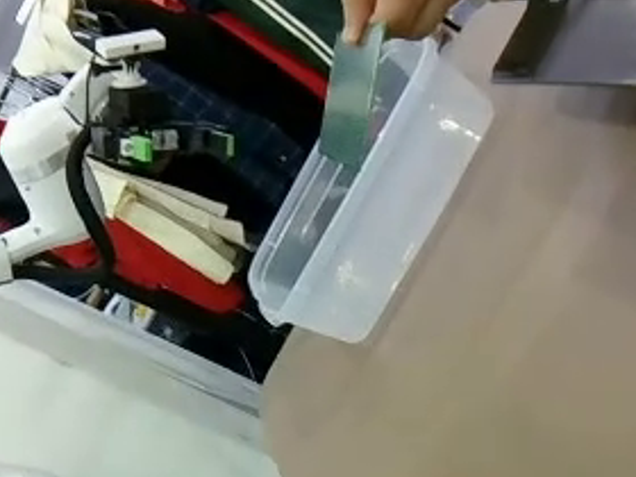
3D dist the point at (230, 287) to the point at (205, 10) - 73 centimeters
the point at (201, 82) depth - 192 centimeters
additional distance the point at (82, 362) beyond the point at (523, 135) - 122 centimeters
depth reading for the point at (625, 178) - 57 centimeters
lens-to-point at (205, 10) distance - 188 centimeters
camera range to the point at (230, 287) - 218 centimeters
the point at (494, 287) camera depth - 66 centimeters
